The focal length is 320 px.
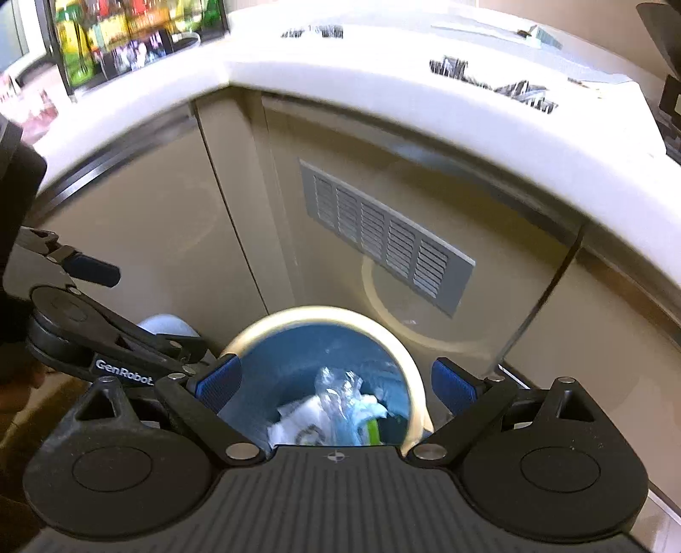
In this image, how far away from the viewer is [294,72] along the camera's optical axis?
0.762 feet

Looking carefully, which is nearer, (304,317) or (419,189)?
(419,189)

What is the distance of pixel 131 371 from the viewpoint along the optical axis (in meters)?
0.115

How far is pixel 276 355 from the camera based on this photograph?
0.499 m

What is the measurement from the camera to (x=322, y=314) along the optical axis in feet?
1.472

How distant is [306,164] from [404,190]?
0.142 metres

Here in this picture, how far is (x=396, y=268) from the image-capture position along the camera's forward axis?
34.1cm

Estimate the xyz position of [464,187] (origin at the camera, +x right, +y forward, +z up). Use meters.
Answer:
(0.090, 0.212, 0.072)

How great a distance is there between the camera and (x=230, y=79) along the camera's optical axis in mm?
310

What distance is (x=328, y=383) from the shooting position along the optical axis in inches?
21.91

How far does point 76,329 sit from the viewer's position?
0.097 meters

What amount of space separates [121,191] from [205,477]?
388 mm

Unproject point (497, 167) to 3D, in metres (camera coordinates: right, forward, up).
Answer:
(0.102, 0.180, 0.077)

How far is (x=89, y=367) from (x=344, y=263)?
1.158ft

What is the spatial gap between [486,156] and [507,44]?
0.277 meters

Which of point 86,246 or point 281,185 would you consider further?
point 281,185

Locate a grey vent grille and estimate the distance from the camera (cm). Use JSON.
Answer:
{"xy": [383, 238], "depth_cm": 32.8}

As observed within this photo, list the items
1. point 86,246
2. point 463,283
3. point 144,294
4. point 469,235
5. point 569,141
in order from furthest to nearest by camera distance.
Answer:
1. point 144,294
2. point 86,246
3. point 463,283
4. point 469,235
5. point 569,141

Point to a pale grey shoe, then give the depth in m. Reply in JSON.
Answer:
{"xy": [168, 325], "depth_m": 0.400}
